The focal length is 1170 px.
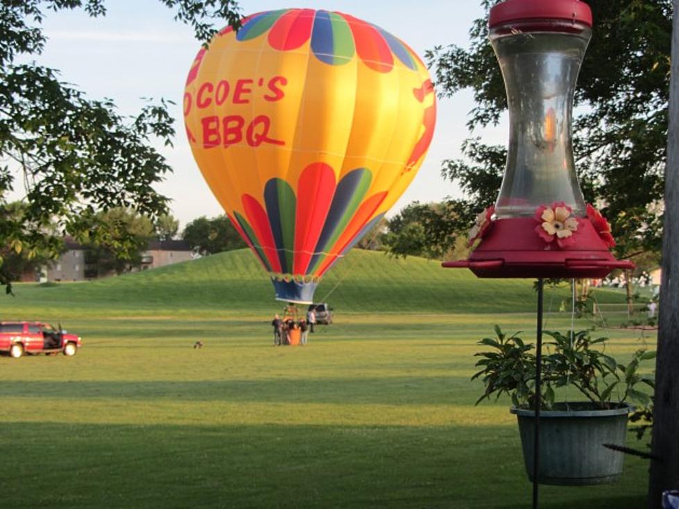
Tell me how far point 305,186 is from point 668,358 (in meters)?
38.0

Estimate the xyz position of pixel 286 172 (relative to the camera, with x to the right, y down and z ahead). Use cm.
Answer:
(-201, -313, 4475)

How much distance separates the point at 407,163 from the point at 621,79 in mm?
32378

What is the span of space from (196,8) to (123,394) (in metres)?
16.4

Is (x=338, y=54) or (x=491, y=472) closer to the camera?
(x=491, y=472)

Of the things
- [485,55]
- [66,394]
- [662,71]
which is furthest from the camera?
[66,394]

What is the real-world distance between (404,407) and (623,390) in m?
5.35

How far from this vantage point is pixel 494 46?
6.89 metres

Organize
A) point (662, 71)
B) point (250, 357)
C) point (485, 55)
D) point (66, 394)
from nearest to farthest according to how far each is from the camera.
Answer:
point (662, 71)
point (485, 55)
point (66, 394)
point (250, 357)

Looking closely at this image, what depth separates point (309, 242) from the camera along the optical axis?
46.9 m

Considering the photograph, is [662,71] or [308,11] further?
[308,11]

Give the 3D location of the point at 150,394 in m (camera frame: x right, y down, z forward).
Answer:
(-4.45, 3.29, 27.61)

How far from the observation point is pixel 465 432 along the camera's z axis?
19343 millimetres

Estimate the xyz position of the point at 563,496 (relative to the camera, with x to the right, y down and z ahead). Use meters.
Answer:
(2.40, 2.59, 12.60)

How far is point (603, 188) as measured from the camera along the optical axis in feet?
45.0

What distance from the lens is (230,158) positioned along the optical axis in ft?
145

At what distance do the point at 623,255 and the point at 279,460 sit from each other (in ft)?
21.0

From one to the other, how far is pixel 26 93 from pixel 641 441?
34.8ft

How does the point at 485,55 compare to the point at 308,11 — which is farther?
the point at 308,11

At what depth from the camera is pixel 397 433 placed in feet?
63.2

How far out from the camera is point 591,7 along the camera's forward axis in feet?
40.8

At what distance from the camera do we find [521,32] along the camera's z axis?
647 centimetres

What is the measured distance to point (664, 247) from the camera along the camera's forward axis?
279 inches
